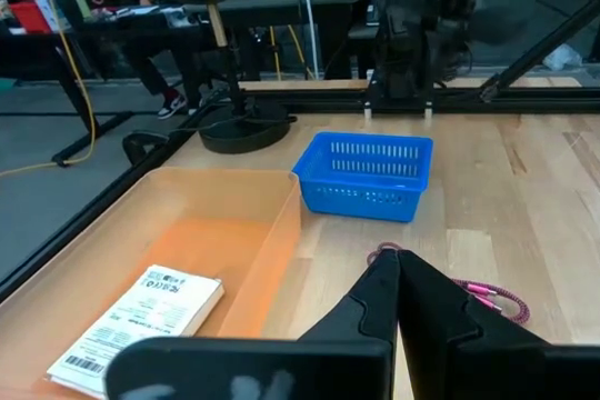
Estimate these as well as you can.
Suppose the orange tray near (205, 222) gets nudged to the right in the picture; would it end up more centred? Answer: yes
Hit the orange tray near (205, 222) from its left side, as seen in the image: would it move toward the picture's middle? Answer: yes
